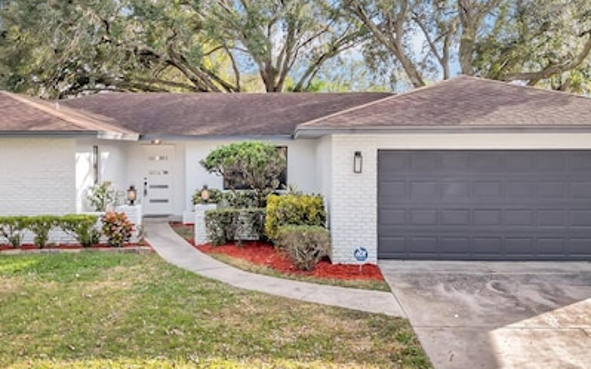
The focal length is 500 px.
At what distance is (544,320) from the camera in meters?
6.40

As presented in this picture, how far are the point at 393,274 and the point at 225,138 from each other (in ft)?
24.8

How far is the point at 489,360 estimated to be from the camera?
5.13m

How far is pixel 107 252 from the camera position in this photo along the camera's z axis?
399 inches

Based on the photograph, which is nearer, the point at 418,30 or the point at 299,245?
the point at 299,245

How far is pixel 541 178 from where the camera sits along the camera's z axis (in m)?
9.69

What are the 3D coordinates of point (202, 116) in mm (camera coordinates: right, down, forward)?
(-3073, -2231, 16266)

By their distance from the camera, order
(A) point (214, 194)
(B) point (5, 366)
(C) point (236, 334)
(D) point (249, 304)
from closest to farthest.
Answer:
(B) point (5, 366)
(C) point (236, 334)
(D) point (249, 304)
(A) point (214, 194)

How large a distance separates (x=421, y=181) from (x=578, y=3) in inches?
514

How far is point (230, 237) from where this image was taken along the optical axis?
456 inches

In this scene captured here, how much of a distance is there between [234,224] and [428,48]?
1546cm

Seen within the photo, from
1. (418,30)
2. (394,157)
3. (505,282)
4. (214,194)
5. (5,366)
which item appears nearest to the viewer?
(5,366)

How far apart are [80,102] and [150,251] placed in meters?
9.24

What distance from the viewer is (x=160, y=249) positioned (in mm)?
10595

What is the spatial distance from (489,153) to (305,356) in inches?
247

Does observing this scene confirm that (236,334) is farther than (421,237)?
No

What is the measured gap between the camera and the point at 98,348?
517 cm

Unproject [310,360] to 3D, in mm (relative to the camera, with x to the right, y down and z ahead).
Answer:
(144, 1764, 4995)

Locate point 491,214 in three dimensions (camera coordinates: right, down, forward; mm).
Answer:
(3748, 573, 9773)

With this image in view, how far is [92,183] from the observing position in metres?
12.4

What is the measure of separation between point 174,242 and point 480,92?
7.55m

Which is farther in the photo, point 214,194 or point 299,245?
point 214,194

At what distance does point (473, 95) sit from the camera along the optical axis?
1065 centimetres
